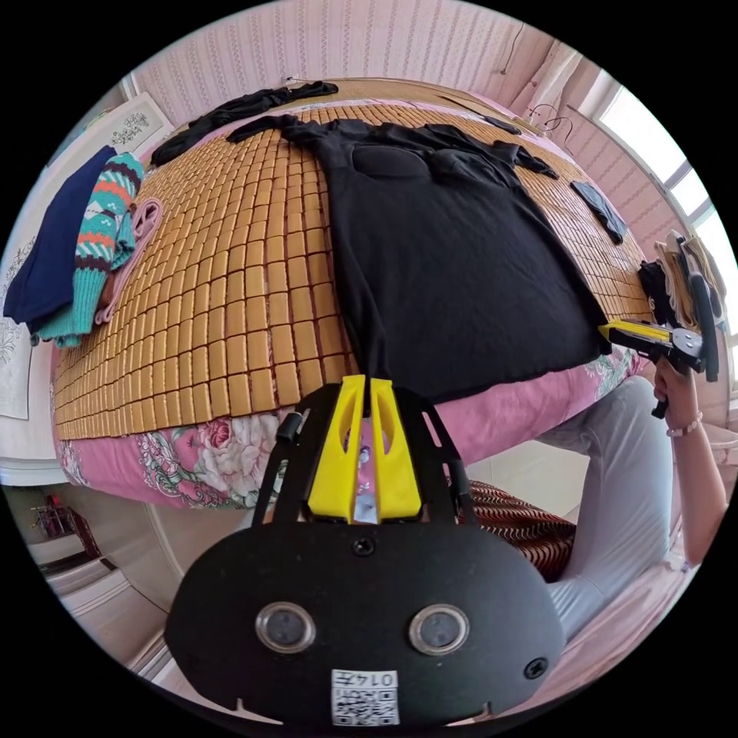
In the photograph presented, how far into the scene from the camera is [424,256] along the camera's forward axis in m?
0.212

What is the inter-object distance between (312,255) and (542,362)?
0.285 m

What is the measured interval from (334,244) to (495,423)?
0.816ft

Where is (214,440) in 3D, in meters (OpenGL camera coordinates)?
(-0.155, -0.063, -0.175)

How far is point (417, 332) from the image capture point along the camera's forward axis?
0.645 feet

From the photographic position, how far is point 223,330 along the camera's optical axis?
0.190 metres

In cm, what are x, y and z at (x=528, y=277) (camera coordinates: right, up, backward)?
(20.6, 13.0, -22.2)

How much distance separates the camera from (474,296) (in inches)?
8.21

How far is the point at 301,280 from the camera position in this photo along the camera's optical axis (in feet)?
0.675

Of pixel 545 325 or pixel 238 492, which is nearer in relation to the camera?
pixel 238 492

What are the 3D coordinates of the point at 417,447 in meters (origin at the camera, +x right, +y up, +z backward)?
(0.018, -0.028, -0.080)

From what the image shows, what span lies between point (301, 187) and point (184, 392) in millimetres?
316

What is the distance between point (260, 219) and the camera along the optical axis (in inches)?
8.47

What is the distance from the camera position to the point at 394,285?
0.202 meters

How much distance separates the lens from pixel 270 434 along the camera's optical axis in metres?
0.180

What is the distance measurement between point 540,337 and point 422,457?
0.781ft

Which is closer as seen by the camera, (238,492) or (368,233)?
(238,492)

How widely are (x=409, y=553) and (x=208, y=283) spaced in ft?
0.977

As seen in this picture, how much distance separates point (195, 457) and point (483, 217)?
0.468 m

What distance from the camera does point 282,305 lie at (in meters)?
0.200
